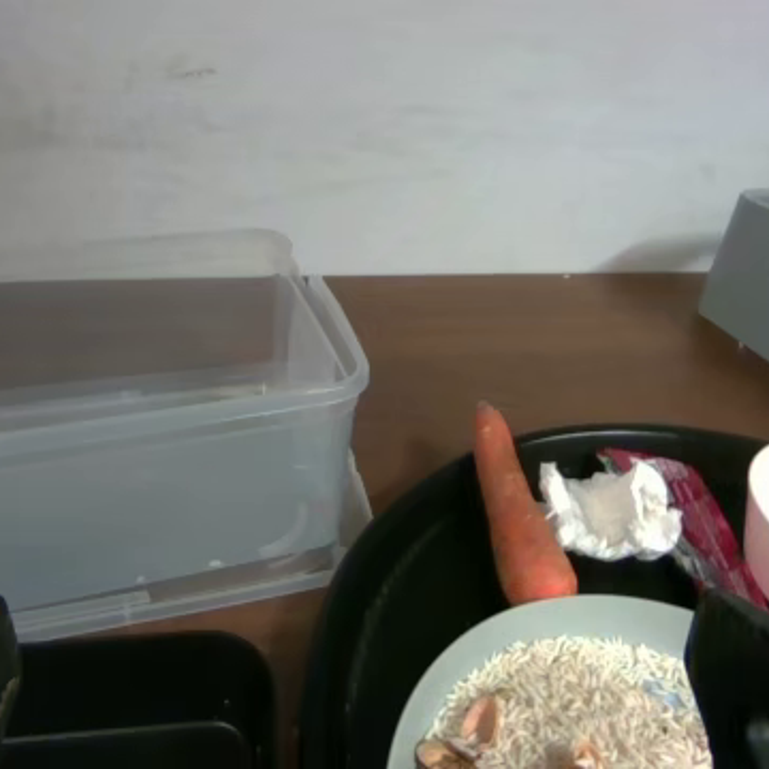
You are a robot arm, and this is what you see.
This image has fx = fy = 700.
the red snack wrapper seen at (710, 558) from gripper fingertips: 28.5cm
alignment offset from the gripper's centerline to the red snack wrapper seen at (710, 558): 16.5cm to the right / 14.2cm down
